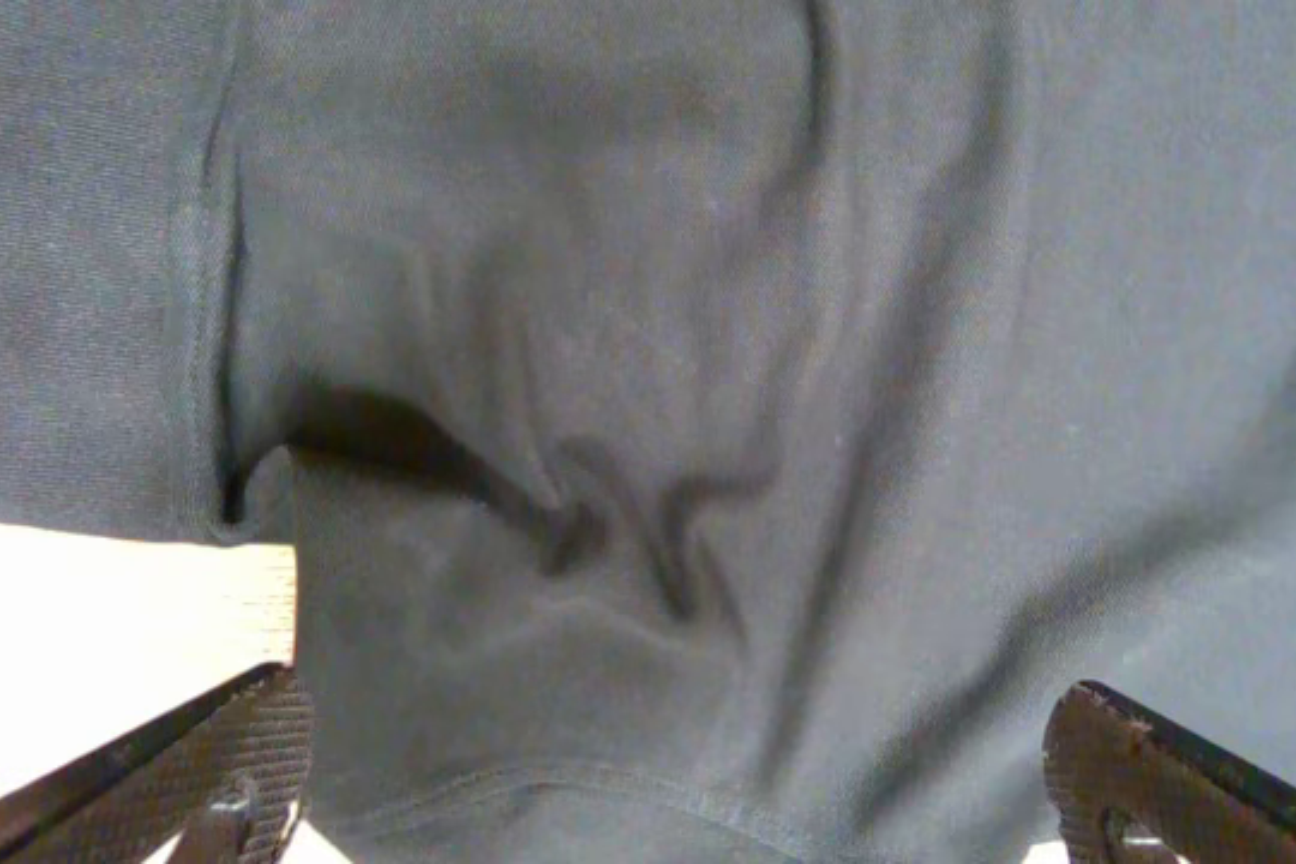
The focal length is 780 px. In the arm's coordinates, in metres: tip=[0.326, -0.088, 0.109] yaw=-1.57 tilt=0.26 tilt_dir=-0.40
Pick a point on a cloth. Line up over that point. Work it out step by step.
Cloth: pixel (802, 363)
Going straight down, the gripper lands at: (636, 466)
Gap right in the image ≈ 0.044 m
Gap up in the image ≈ 0.028 m
Image right, in the arm's axes = (cos(yaw), sin(yaw)) = (cos(-1.57), sin(-1.57)) = (0.001, -1.000)
Image up, in the arm's axes = (-sin(yaw), cos(yaw)) = (1.000, 0.001)
Move = gap right * image right + gap up * image up = 0.044 * (0.001, -1.000) + 0.028 * (1.000, 0.001) = (0.028, -0.044) m
Target = tip + move = (0.326, -0.088) + (0.028, -0.044) = (0.354, -0.132) m
Length of the move = sqrt(0.028^2 + (-0.044)^2) = 0.052 m
Lined up already (within 0.02 m)? 0.052 >= 0.02, so no
